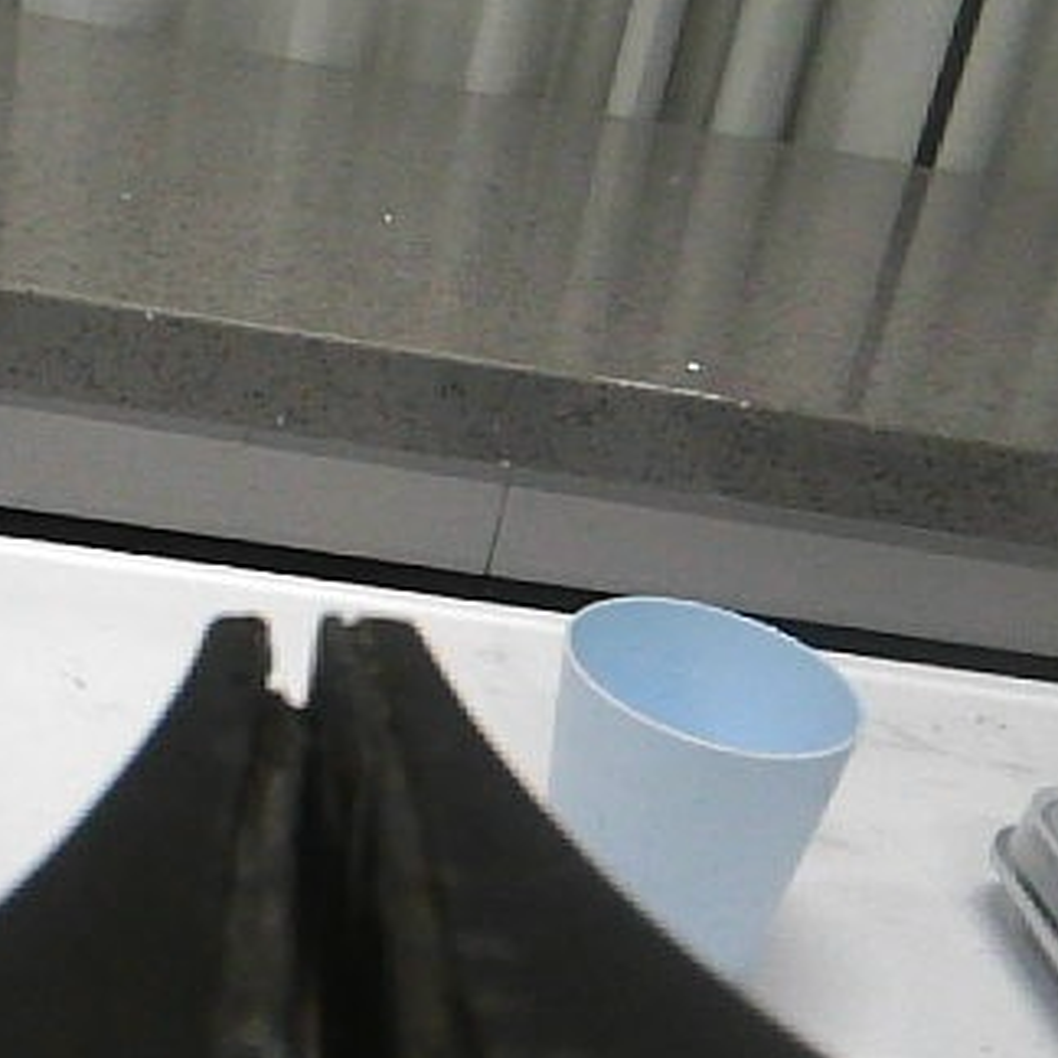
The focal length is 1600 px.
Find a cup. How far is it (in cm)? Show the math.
Position in the image: (697, 765)
Opposite edges: (556, 712), (814, 831)
Apparent size = sqrt((814 - 556)**2 + (831 - 712)**2) = 284 px
Real size ~ 6.7 cm
Distance from the camera = focal length * real size / apparent size = 1600 * 6.7 / 284 = 37.7 cm
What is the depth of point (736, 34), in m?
1.197
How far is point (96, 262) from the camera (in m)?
0.611
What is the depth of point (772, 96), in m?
1.218
